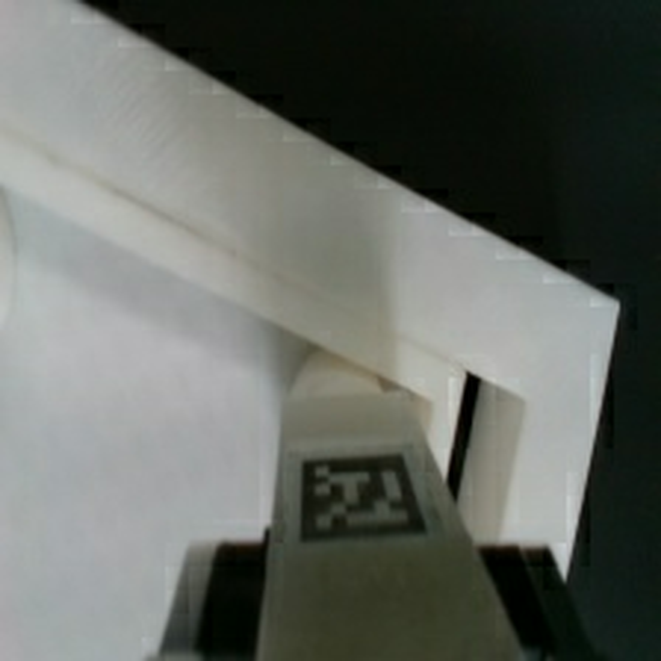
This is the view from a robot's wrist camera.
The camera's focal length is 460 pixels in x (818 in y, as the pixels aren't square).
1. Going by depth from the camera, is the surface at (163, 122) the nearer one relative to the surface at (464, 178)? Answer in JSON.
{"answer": true}
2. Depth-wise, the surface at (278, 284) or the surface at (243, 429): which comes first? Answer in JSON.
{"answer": "surface at (278, 284)"}
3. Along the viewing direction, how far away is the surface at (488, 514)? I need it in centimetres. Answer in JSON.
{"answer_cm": 12.9}
